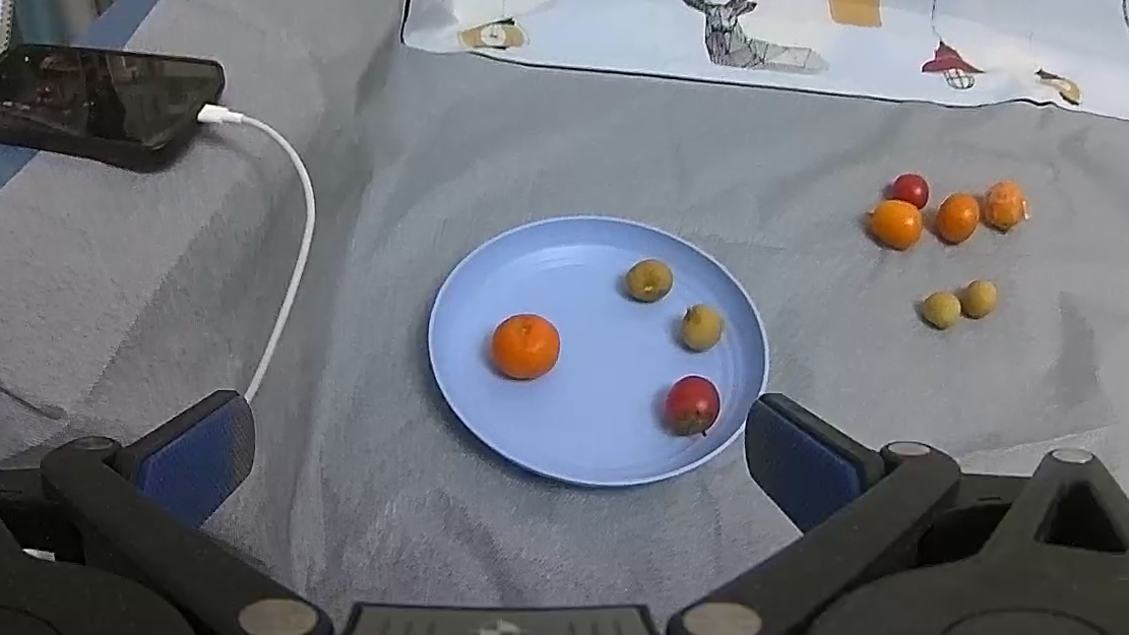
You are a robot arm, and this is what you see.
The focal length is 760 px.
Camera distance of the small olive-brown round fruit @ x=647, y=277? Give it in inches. 17.8 in, roughly.
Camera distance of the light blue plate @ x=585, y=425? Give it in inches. 15.4 in, roughly.
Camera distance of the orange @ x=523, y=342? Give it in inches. 16.0 in, roughly.
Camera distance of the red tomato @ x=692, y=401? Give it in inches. 15.0 in, roughly.
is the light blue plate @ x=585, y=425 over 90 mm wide yes
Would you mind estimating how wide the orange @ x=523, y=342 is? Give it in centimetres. It's about 3.7 cm across.
